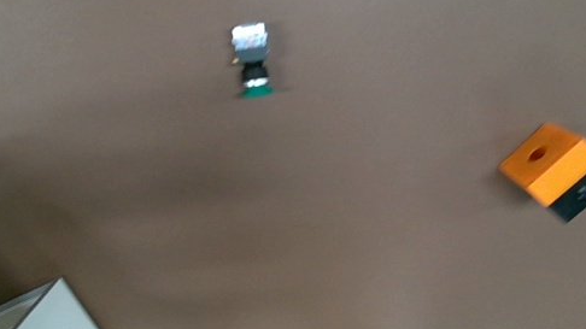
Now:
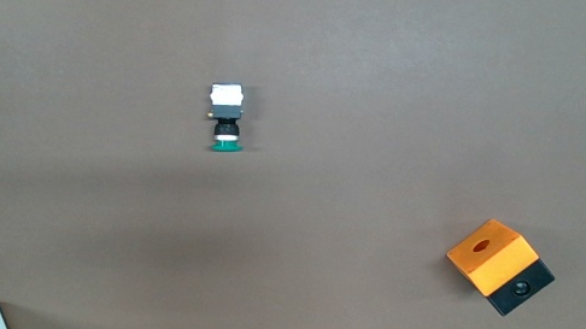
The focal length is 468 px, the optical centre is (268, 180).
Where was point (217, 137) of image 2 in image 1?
[246, 84]
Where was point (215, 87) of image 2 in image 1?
[236, 30]
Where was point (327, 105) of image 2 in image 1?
[357, 29]
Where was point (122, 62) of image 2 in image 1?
[133, 18]
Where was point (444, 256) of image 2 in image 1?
[497, 169]
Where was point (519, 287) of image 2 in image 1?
[581, 192]
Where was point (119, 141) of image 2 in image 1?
[147, 103]
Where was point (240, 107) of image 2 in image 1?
[265, 48]
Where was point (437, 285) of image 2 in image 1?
[492, 198]
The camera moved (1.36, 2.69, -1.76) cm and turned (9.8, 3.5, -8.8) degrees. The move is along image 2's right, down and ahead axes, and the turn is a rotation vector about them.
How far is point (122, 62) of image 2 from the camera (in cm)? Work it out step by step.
In image 1: (133, 18)
Lens distortion: small
Without the rotation = (133, 18) rotated by (-9.8, -3.5, 8.8) degrees = (128, 81)
Disparity in y = 81 - 62 = 19 px
Pixels from centre = 81 - 180 = -99 px
Depth = (focal length * move down - pixels from centre * move ahead) / disparity = (468 * 2.69 - (-99) * (-1.76)) / 19 = (1258.92 - 174.24) / 19 = 1084.68 / 19 = 57.1 cm
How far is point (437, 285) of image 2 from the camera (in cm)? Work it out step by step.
In image 1: (492, 198)
Lens distortion: small
Without the rotation = (492, 198) rotated by (-9.8, -3.5, 8.8) degrees = (452, 310)
Disparity in y = 310 - 285 = 25 px
Pixels from centre = 310 - 180 = 130 px
Depth = (focal length * move down - pixels from centre * move ahead) / disparity = (468 * 2.69 - 130 * (-1.76)) / 25 = (1258.92 - (-228.8)) / 25 = 1487.72 / 25 = 59.5 cm
